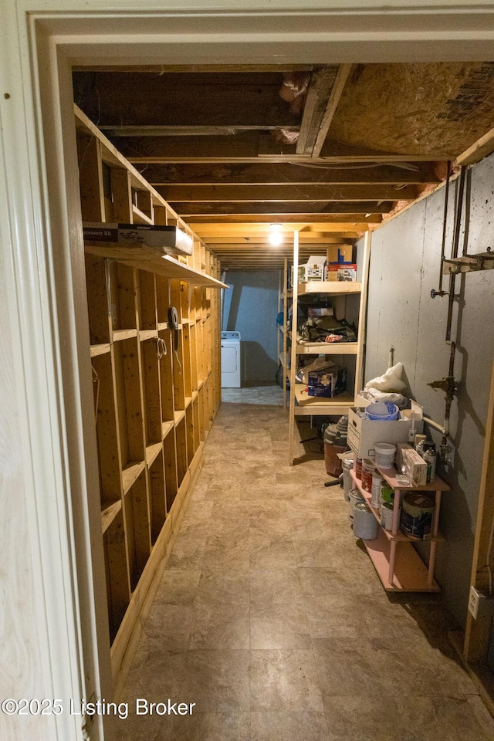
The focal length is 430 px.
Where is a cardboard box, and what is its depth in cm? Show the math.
Pixel: (380, 429)
Endpoints: (348, 438), (421, 418)
Size in the image = sqrt((421 - 348)^2 + (438 - 418)^2) = 76 px
True size: about 38.9 cm
Depth = focal length * true size / size in the image = 430 * 38.9 / 76 = 220.1 cm
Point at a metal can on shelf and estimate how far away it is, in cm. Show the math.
Pixel: (417, 515)
Endpoints: (416, 492), (418, 539)
Size in the image = sqrt((418 - 416)^2 + (539 - 492)^2) = 47 px
True size: about 21.3 cm
Depth = focal length * true size / size in the image = 430 * 21.3 / 47 = 194.9 cm
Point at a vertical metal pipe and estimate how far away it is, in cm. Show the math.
Pixel: (455, 251)
Endpoints: (446, 340), (463, 167)
Size in the image = sqrt((463 - 446)^2 + (340 - 167)^2) = 174 px
True size: about 75.5 cm
Depth = focal length * true size / size in the image = 430 * 75.5 / 174 = 186.6 cm
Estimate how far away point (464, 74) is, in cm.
130.2
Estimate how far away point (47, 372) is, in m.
0.856
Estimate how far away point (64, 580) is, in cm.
89.6
